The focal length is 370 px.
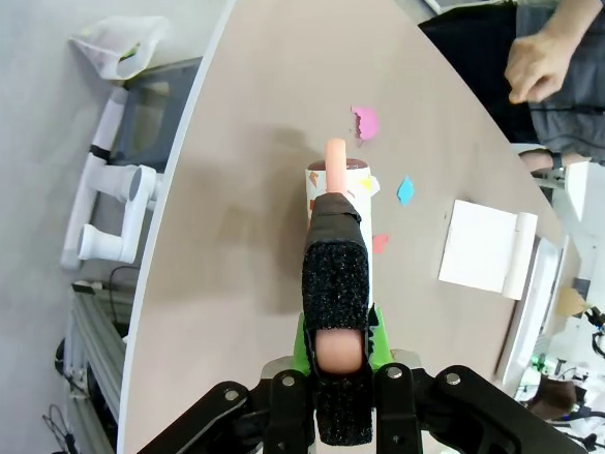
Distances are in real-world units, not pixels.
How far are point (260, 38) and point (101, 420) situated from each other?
2.975 feet

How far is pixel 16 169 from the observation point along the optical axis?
0.75m

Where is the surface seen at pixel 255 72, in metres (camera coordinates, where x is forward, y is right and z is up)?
(0.229, -0.031, 0.101)

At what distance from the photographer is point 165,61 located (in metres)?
0.97

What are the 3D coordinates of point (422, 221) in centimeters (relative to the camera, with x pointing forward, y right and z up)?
(38.8, 12.9, 0.6)

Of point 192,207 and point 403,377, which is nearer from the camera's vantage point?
point 403,377

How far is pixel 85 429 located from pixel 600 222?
432.4 cm

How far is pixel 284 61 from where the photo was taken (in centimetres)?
24.2

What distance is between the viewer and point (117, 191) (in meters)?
0.59

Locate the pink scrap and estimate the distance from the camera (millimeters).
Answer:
(364, 124), 301 millimeters

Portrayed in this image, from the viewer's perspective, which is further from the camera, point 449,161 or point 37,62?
point 37,62

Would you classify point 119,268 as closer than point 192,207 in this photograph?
No

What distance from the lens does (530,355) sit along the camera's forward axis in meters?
0.92

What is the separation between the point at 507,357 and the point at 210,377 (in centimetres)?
73.3

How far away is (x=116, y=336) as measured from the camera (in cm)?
64.3

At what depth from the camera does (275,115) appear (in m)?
0.24

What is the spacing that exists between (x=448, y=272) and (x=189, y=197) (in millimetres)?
337

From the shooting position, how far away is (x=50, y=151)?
80.4 centimetres
